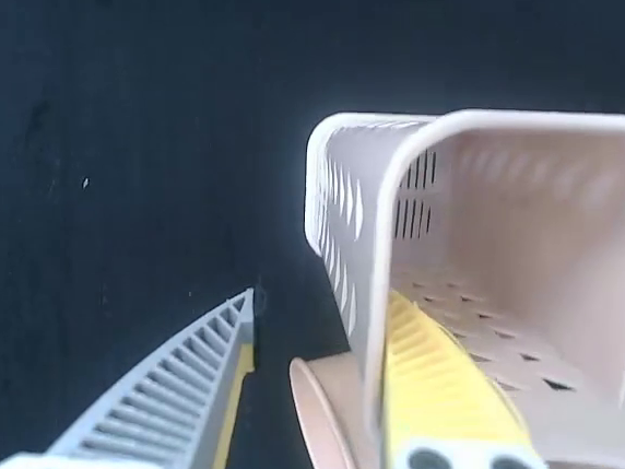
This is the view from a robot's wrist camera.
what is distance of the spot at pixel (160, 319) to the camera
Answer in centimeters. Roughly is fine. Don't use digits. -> twenty-six centimetres
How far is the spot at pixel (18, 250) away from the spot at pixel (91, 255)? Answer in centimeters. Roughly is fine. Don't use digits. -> four centimetres
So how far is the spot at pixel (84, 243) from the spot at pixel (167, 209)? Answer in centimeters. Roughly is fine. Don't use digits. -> five centimetres
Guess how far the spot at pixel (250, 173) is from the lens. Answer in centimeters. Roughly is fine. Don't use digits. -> twenty-eight centimetres
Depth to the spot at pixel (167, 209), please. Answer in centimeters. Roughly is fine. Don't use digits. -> twenty-seven centimetres
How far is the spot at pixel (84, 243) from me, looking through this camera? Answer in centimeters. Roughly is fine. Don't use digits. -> twenty-seven centimetres
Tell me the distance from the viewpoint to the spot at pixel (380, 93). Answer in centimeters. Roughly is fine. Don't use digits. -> twenty-nine centimetres
